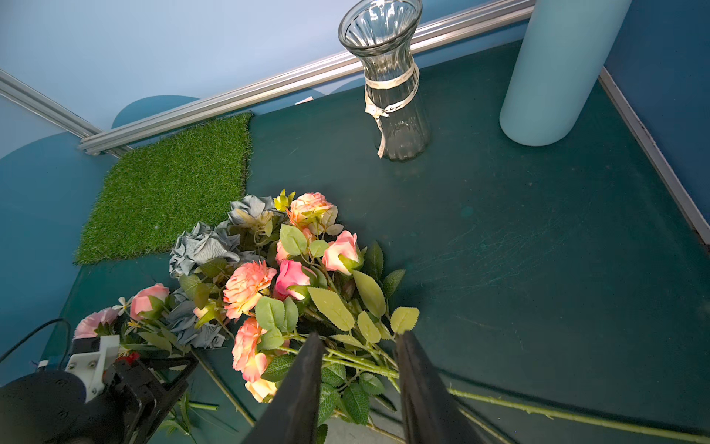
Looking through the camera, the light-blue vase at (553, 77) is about 29.4 cm away.
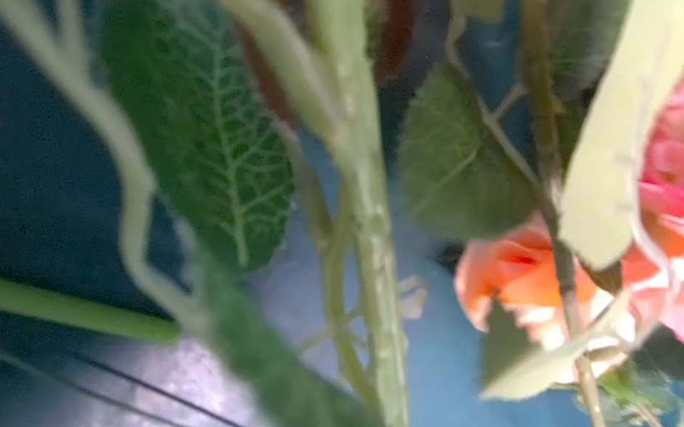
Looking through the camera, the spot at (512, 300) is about 12.5 cm away.
